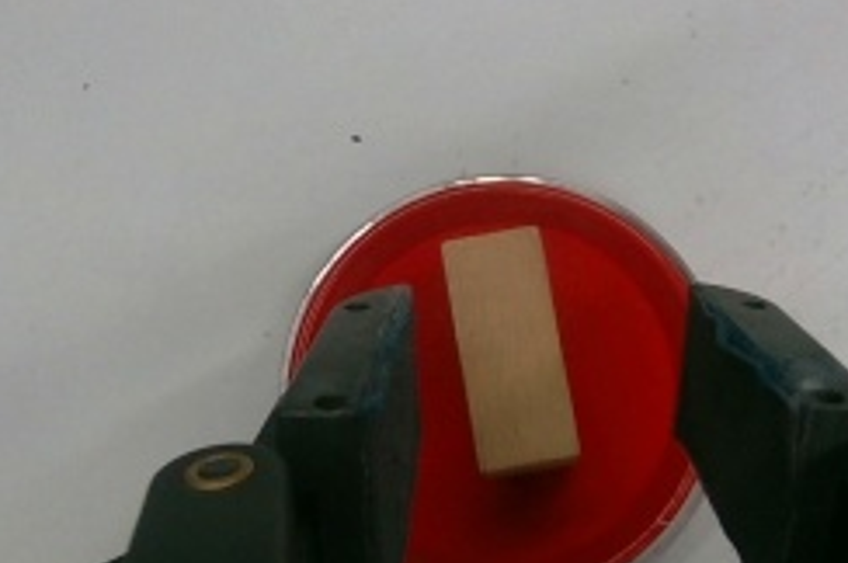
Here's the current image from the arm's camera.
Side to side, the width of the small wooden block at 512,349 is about 16 mm.
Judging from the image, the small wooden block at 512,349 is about 40 mm long.
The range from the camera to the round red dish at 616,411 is 135 mm.
